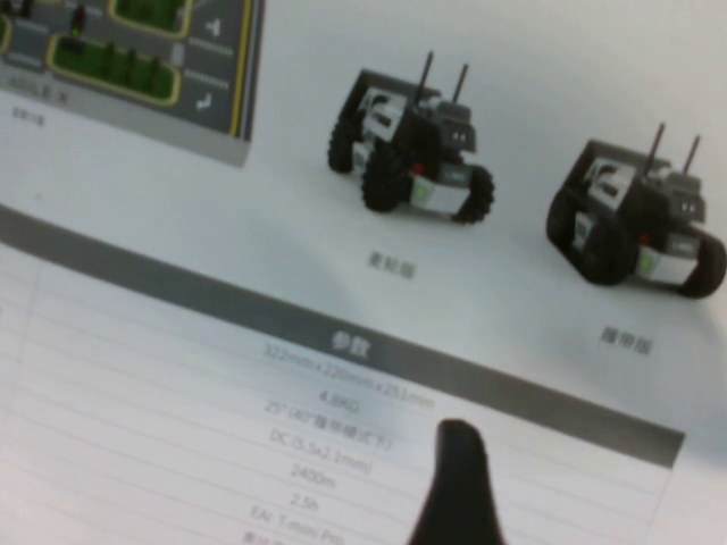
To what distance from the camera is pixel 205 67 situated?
0.444 feet

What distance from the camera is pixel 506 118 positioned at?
132mm

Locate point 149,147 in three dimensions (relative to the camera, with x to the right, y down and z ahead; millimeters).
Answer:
(-42, -28, 138)

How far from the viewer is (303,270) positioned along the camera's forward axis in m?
0.138

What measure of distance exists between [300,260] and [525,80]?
0.055m

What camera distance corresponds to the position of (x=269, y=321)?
14.0 cm

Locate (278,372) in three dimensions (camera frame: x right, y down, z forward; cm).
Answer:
(-1.7, 1.7, 14.1)

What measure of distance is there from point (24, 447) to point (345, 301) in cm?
7.7

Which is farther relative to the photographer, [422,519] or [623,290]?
[623,290]

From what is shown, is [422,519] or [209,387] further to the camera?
[209,387]

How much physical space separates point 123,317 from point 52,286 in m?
0.016

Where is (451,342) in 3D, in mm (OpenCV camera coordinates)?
(18, 11, 138)

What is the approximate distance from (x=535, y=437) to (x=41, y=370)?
103mm

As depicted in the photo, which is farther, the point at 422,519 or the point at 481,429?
the point at 481,429

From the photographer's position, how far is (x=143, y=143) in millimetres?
138

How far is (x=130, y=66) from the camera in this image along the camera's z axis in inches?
5.39

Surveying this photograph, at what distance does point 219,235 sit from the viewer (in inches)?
5.47

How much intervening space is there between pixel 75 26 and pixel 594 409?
0.419 feet

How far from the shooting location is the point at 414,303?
13.7cm

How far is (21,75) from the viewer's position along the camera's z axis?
14.0 cm
